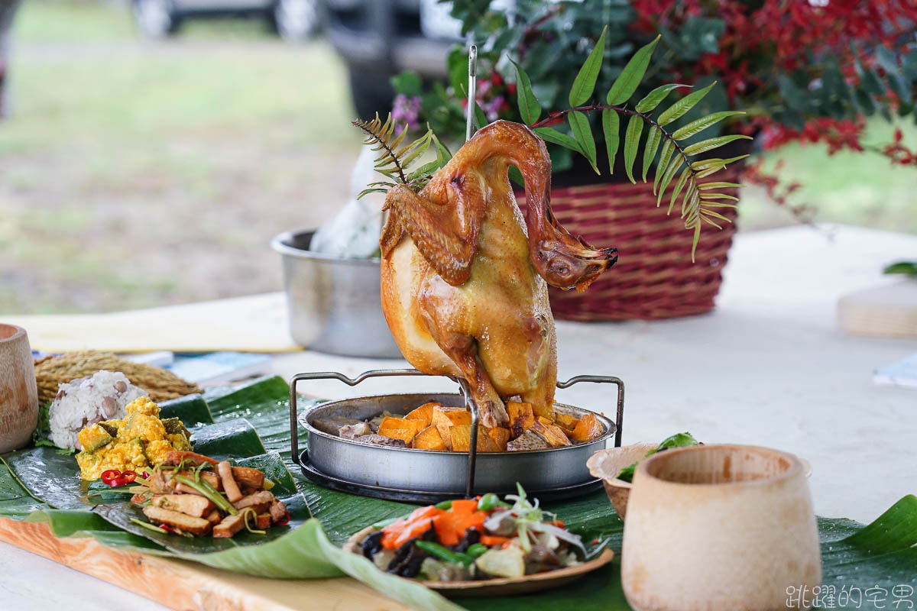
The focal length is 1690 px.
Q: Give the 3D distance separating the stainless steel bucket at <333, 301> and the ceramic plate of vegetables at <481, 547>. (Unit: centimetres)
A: 74.9
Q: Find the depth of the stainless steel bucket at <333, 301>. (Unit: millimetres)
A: 1937
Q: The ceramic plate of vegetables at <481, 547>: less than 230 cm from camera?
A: Yes.
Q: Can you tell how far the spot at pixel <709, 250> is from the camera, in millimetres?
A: 2170
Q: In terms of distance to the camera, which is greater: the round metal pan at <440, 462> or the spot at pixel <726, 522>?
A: round metal pan at <440, 462>
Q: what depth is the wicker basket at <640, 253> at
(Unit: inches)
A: 82.7
